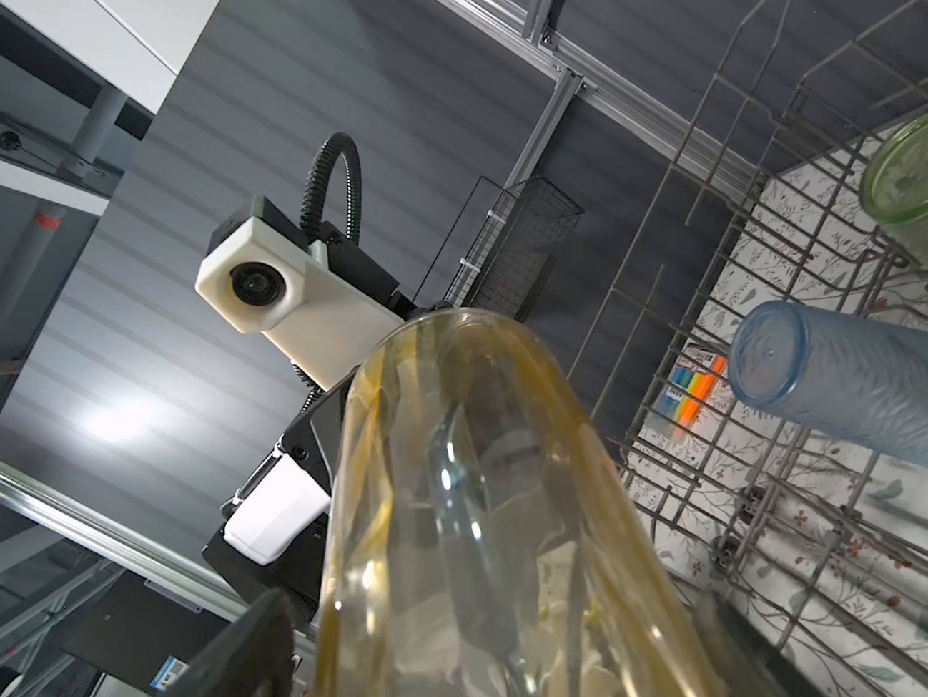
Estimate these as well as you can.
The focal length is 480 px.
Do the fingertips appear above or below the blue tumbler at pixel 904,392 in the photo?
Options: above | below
below
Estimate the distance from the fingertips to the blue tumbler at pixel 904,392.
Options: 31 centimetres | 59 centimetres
31 centimetres
